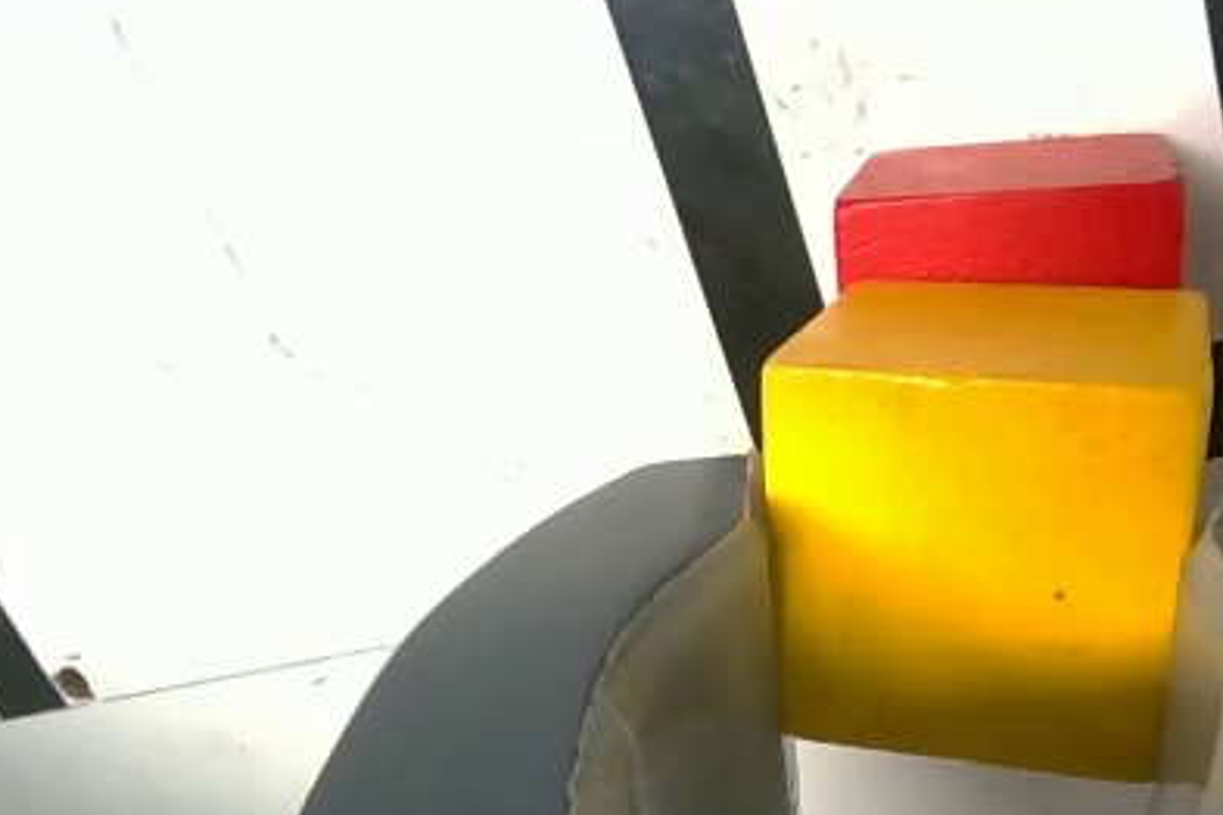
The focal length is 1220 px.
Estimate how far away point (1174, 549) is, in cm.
10.4
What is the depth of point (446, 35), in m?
0.18
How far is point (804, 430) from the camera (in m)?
0.11
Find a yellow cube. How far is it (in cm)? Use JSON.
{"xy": [981, 449], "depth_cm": 10.6}
